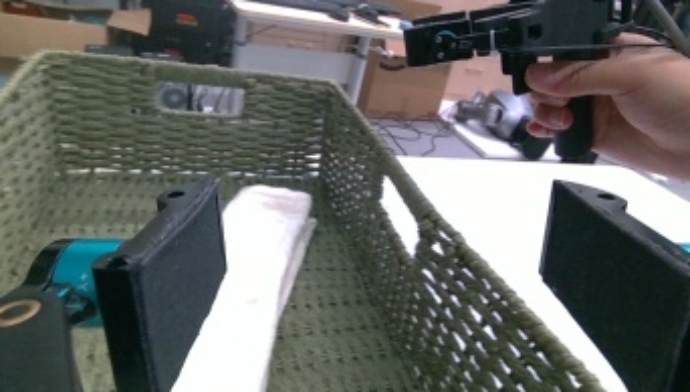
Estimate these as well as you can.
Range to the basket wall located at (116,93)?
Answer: Around 39 centimetres.
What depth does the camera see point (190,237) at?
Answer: Around 8 centimetres.
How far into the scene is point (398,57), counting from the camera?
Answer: Around 250 centimetres.
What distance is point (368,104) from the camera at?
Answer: Around 263 centimetres.
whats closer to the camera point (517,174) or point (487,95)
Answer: Point (517,174).
